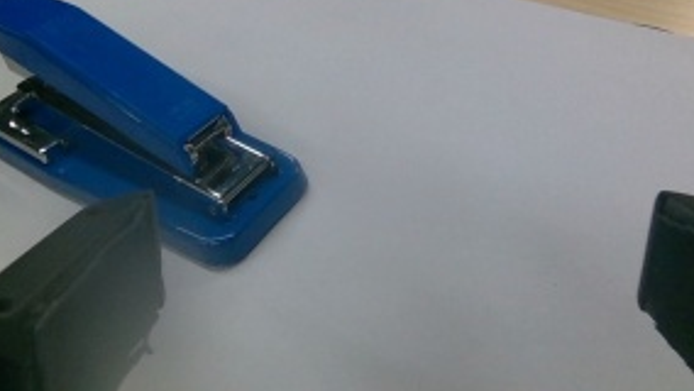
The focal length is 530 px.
Query: What's the camera depth reading for the spot at pixel (590, 64)? Roughly is fine.
Result: 236 mm
Query: depth of the spot at pixel (438, 8)
Roughly is fine.
Result: 280 mm
Query: Please give distance of the spot at pixel (292, 106) from the stapler at (128, 116). Roughly is fine.
Result: 79 mm
